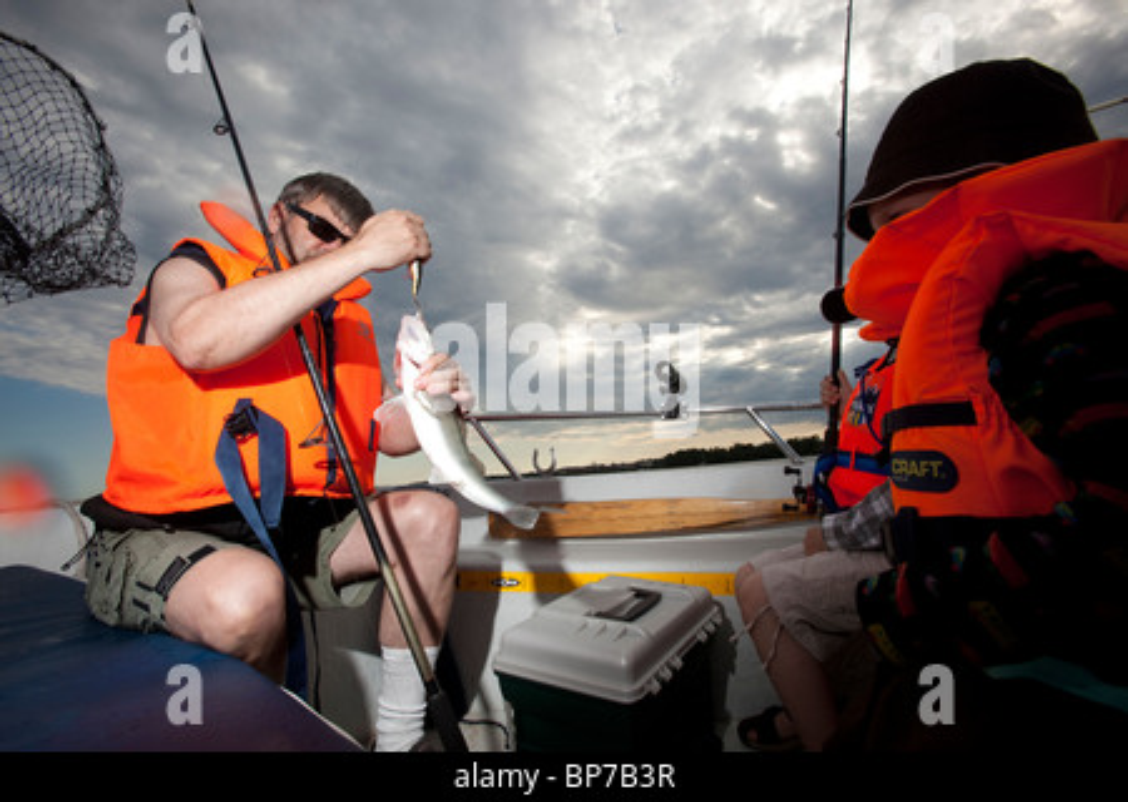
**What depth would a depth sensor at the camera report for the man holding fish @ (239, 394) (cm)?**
105.8 cm

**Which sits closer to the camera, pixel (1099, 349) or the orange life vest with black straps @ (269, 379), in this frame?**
pixel (1099, 349)

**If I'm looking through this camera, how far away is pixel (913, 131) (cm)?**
93.5 cm

